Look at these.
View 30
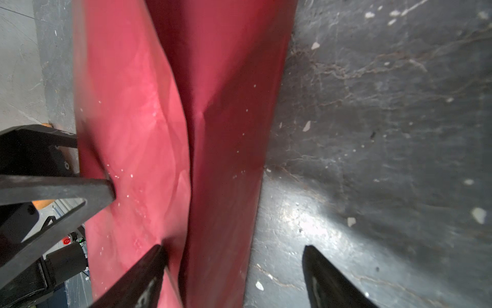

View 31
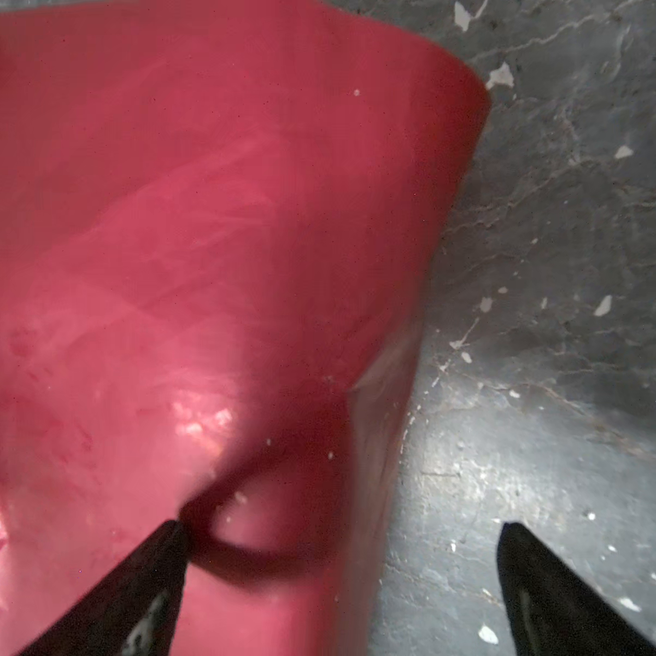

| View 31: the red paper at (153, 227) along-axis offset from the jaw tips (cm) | 2.0 |
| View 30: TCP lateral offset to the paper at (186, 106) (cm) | left 1.7 |
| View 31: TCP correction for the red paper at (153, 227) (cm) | left 4.1; up 7.0 |
